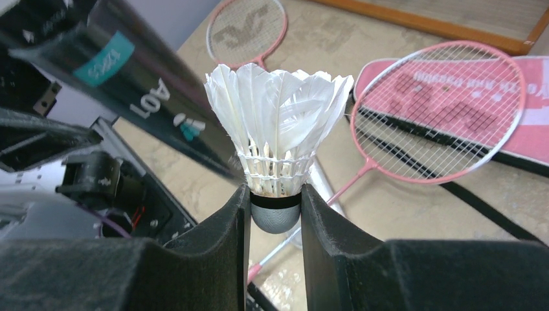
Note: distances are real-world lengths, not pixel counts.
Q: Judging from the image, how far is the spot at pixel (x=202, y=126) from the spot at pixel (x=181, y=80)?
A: I get 4 cm.
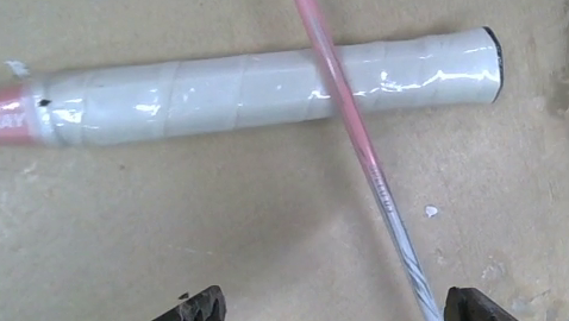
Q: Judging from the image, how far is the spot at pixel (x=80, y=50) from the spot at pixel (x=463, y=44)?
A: I get 14 cm.
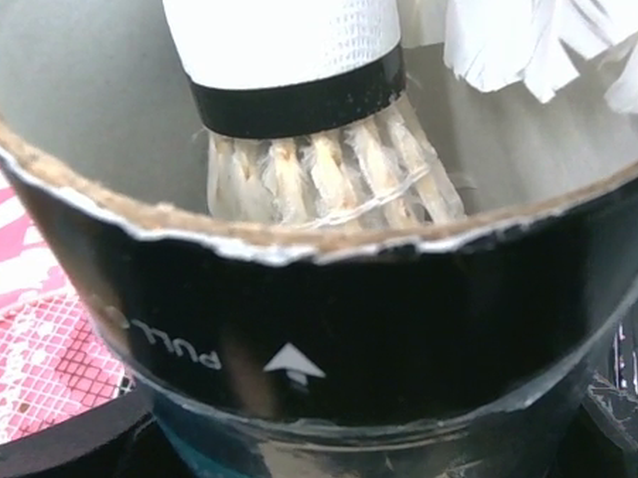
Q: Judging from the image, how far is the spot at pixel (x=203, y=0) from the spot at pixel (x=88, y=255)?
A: I get 4 cm.
